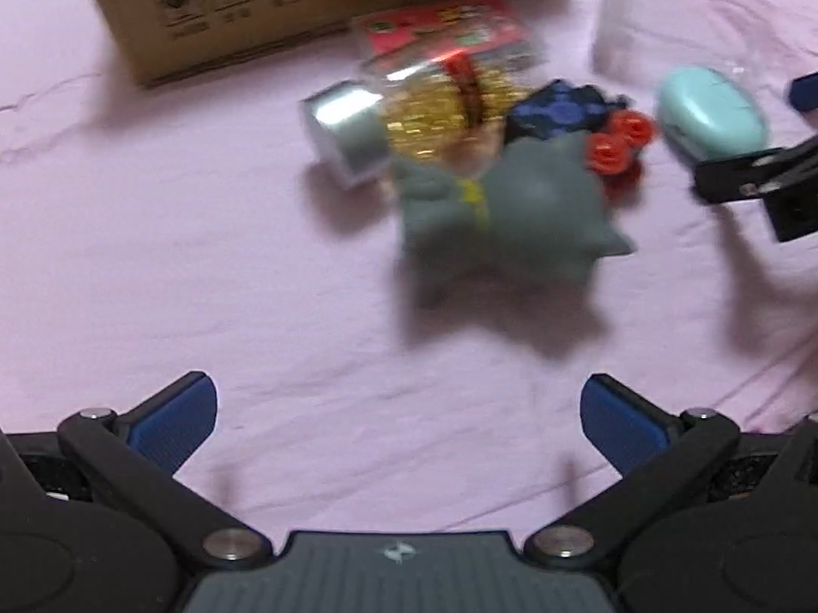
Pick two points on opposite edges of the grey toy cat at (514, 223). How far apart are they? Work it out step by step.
True size ≈ 4.1 cm
Edges: (504, 149), (522, 278)
Size in pixels = √((522 - 504)² + (278 - 149)²) = 130 px
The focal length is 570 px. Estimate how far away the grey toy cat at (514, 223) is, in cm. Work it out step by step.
Distance from the camera = focal length · true size / size in pixels = 570 · 4.1 / 130 = 18.0 cm
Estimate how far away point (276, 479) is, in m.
0.165
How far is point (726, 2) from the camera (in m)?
0.281
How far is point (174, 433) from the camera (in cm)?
11.0
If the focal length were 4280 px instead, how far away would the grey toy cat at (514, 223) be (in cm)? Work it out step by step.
Distance from the camera = focal length · true size / size in pixels = 4280 · 4.1 / 130 = 135.0 cm
